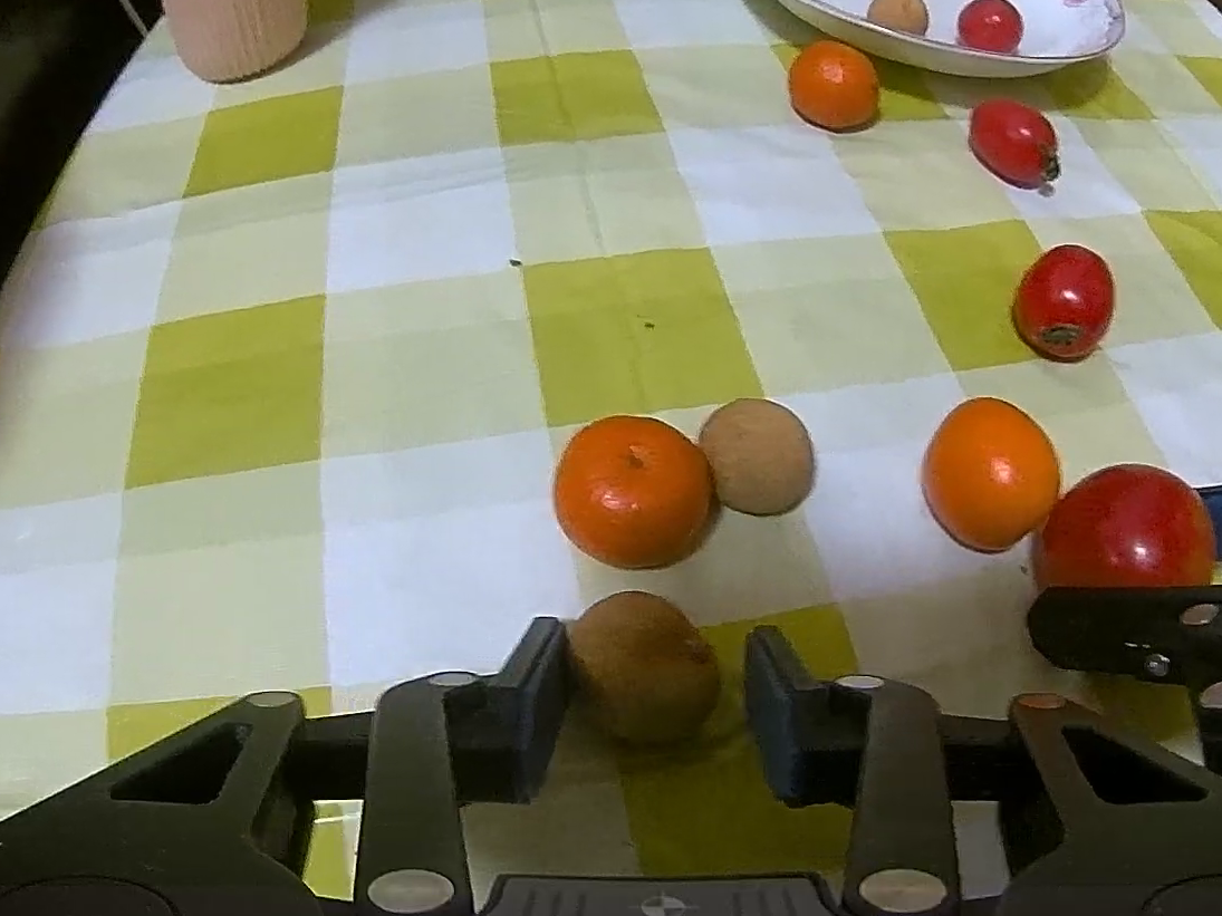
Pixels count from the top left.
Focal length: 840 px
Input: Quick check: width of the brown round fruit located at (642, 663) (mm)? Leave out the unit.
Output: 23
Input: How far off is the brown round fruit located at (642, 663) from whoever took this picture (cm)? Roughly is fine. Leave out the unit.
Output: 14
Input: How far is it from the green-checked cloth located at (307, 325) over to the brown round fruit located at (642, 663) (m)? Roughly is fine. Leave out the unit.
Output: 0.14
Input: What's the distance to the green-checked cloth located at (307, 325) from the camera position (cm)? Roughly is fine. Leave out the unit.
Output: 21
